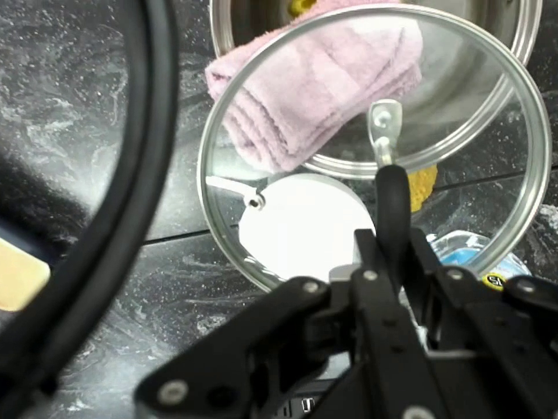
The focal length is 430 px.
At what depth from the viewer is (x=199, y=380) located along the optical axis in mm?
87

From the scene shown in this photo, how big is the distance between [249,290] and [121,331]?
18.0 cm

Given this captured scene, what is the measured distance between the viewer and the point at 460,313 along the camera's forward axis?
10.2 centimetres

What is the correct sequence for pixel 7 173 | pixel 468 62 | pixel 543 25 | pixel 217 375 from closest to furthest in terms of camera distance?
pixel 217 375, pixel 468 62, pixel 543 25, pixel 7 173

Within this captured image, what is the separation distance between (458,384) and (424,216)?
31.7 centimetres

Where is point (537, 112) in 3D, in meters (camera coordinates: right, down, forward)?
(0.118, -0.044, 0.186)

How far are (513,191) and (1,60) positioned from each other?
0.463 metres

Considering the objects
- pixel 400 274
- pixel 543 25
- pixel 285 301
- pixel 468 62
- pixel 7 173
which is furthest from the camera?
pixel 7 173

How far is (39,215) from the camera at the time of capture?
0.469m

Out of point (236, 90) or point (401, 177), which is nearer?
point (401, 177)

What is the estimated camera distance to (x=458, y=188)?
0.366 m

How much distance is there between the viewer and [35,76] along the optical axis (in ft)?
1.297

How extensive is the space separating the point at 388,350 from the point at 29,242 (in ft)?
1.441

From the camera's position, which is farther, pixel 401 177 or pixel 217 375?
pixel 401 177

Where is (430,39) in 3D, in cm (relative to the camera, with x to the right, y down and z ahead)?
(6.5, -7.2, 17.8)

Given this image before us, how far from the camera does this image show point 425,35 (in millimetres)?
177

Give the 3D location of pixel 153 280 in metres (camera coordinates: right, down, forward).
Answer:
(-0.137, 0.078, 0.481)

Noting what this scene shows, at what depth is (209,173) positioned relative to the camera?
0.712 ft

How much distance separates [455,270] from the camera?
0.126 m

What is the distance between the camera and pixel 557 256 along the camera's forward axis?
0.376 m

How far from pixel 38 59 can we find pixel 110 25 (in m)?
0.079

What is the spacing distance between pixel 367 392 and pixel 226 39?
8.78 inches

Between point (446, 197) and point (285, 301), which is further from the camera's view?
point (446, 197)
